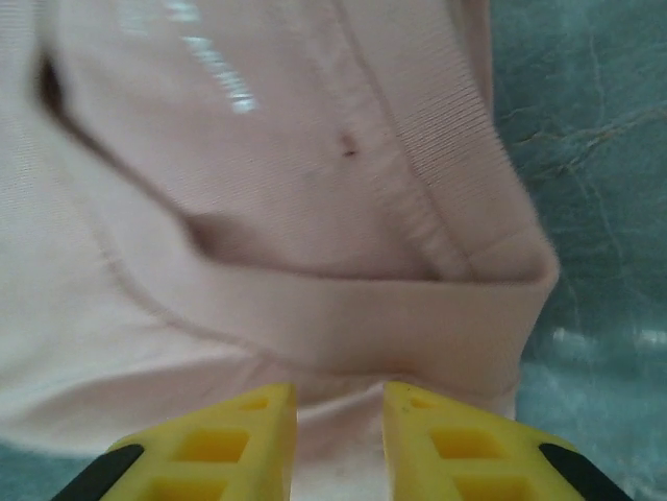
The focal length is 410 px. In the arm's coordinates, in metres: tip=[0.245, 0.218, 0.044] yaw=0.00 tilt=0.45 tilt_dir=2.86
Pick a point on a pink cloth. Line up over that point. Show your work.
Pink cloth: at (263, 192)
Where the gripper would land: (364, 363)
Error right in the image ≈ -0.028 m
Error up in the image ≈ 0.043 m
Image right, in the arm's axes = (cos(yaw), sin(yaw)) = (cos(0.00), sin(0.00)) = (1.000, 0.000)
Image up, in the arm's axes = (-sin(yaw), cos(yaw)) = (0.000, 1.000)
Move = error right × image right + error up × image up = -0.028 × (1.000, 0.000) + 0.043 × (0.000, 1.000) = (-0.028, 0.043) m
Goal = tip + move = (0.245, 0.218) + (-0.028, 0.043) = (0.217, 0.261) m
Length of the move = √((-0.028)² + 0.043²) = 0.051 m
Lined up already (within 0.02 m)? 0.051 ≥ 0.02, so no
